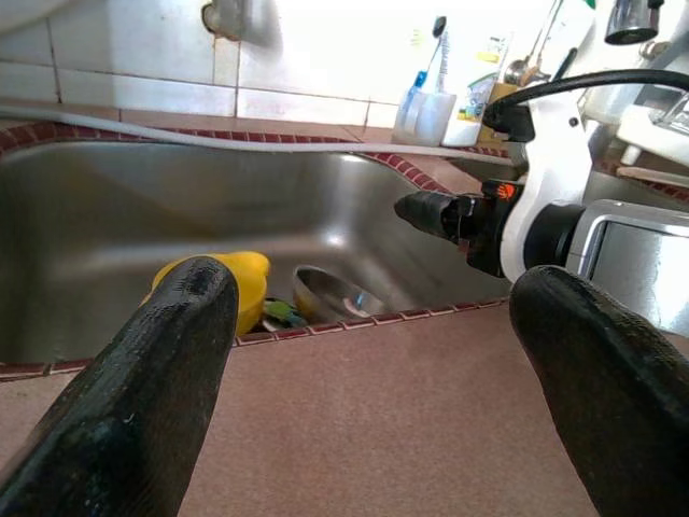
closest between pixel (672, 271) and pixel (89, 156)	pixel (672, 271)
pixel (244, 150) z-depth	0.478 m
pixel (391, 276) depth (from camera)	0.526 m
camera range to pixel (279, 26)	0.512 m
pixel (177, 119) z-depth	0.488 m
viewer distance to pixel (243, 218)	0.522 m
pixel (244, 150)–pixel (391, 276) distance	0.223 m
